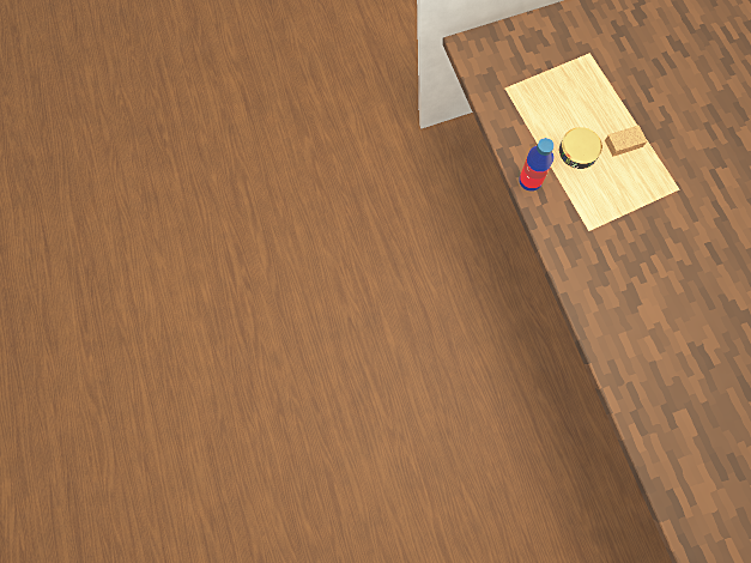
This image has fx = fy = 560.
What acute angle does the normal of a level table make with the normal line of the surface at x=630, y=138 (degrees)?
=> ~1°
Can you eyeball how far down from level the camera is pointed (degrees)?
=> ~75°
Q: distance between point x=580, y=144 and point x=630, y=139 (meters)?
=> ~0.11 metres
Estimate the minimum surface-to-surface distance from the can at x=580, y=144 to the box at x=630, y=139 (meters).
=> ~0.02 metres
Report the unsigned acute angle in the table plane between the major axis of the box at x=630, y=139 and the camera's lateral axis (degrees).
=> ~17°
